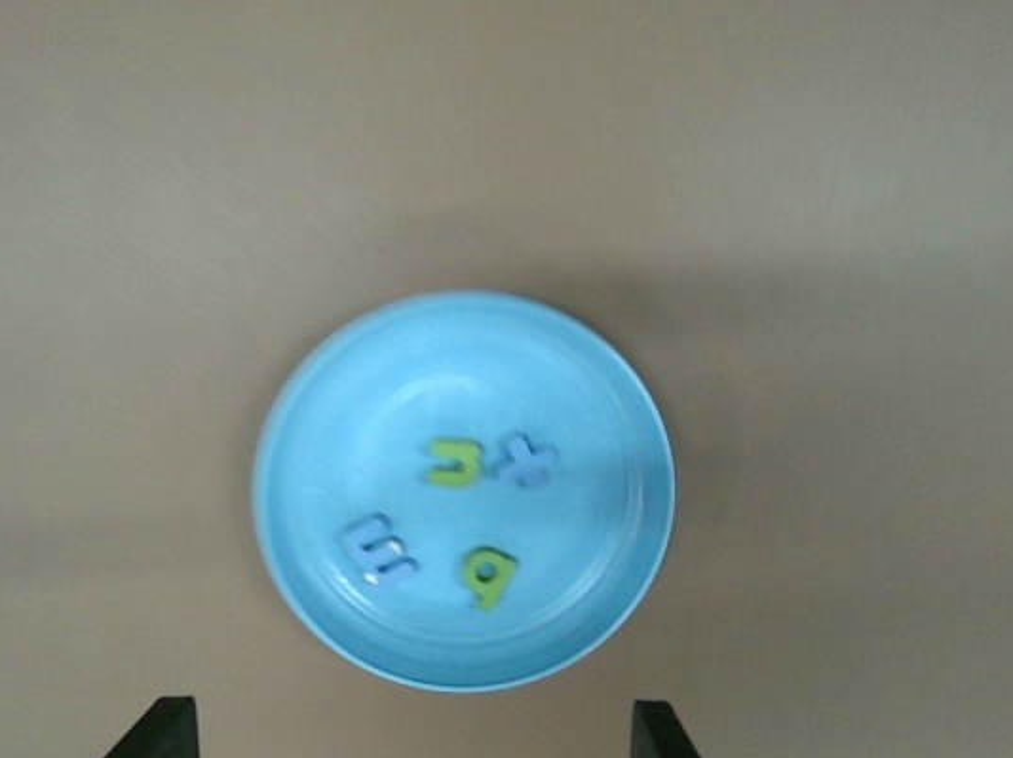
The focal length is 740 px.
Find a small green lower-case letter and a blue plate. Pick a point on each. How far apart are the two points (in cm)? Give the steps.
Small green lower-case letter: at (489, 568), depth ≈ 38.4 cm
Blue plate: at (464, 479), depth ≈ 36.6 cm
Difference across the image ≈ 4.9 cm
Depth difference = 38.4 - 36.6 = 1.8 cm
Straight-line distance = sqrt(difference across the image^2 + depth difference^2) = sqrt(4.9^2 + 1.8^2) = 5.2 cm
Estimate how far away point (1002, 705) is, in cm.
42.3
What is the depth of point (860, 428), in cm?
37.8
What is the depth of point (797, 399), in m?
0.373
